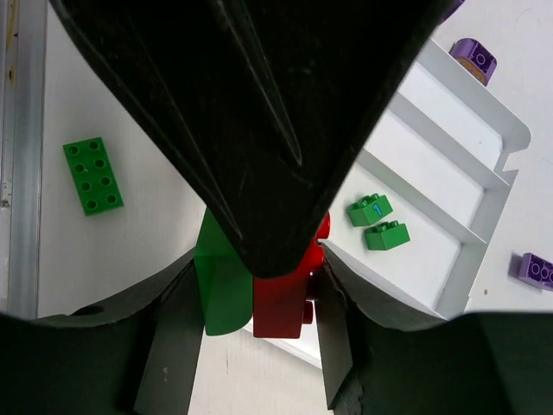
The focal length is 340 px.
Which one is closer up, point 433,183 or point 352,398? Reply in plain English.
Point 352,398 is closest.

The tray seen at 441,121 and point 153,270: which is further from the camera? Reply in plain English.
The tray seen at 441,121 sits farther back.

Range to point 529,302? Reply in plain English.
Approximately 17.3 inches.

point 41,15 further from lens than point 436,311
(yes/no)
no

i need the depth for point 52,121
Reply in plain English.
Roughly 11.4 inches.

